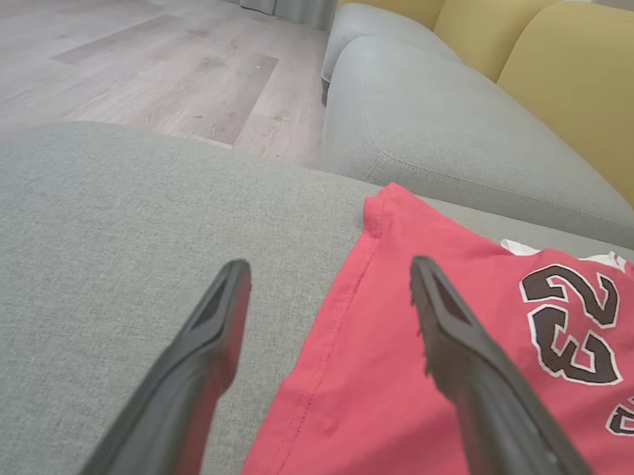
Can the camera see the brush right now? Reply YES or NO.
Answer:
NO
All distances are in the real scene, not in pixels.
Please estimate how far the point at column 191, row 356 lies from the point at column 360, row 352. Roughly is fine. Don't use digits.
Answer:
Eighteen centimetres
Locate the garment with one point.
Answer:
column 401, row 385
